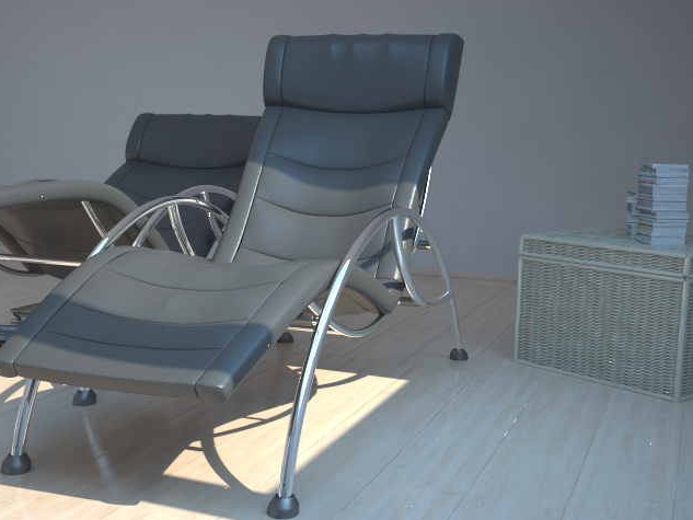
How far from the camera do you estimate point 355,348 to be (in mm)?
4026

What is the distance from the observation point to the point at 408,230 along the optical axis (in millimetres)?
3246

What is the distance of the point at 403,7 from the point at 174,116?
1.96 metres

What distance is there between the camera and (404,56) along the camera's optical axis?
3551 millimetres

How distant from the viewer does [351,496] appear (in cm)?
239

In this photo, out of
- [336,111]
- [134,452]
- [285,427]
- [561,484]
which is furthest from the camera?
[336,111]

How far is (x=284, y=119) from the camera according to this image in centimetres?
368

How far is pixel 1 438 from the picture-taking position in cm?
280

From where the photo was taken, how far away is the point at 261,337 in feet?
7.34

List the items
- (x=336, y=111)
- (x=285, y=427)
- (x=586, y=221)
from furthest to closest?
(x=586, y=221), (x=336, y=111), (x=285, y=427)

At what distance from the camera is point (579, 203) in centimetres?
573

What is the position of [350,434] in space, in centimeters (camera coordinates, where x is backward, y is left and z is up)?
(-289, -1, -52)

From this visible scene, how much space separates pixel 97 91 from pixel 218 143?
8.67ft

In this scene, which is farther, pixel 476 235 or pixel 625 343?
pixel 476 235

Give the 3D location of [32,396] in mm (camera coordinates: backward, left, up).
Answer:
(-2561, 826, -361)

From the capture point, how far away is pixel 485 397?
3.30m

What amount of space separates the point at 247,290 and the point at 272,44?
5.15ft

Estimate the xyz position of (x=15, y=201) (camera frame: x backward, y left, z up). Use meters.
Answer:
(-2.89, 0.97, 0.17)

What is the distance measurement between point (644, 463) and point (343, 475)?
85cm

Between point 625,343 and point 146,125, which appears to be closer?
point 625,343

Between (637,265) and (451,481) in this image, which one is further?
(637,265)

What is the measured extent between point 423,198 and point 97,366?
155cm

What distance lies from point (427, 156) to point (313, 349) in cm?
121
